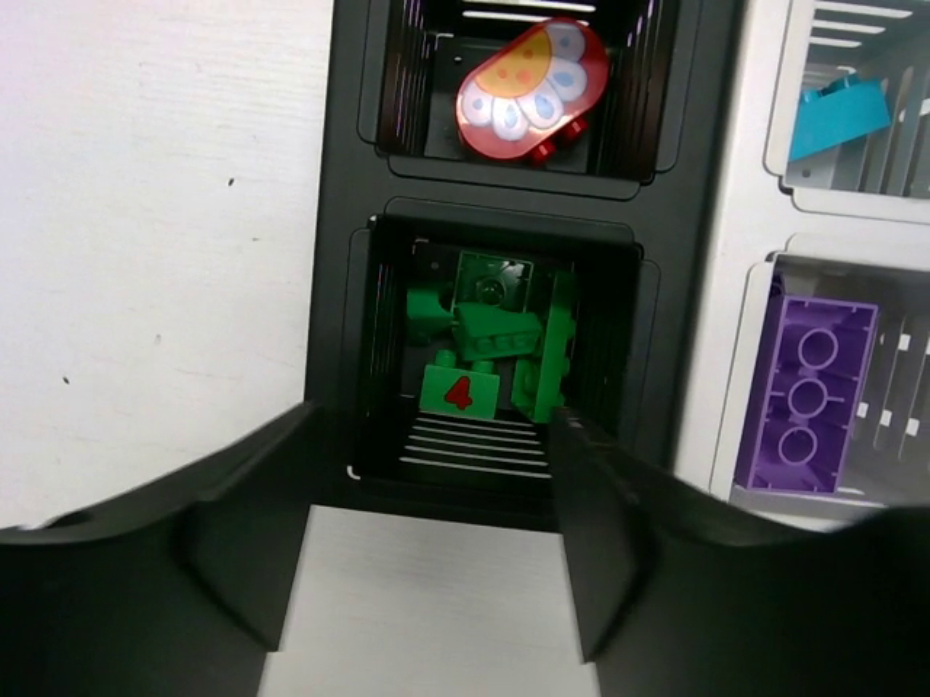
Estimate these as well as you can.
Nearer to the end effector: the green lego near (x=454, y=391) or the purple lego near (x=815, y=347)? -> green lego
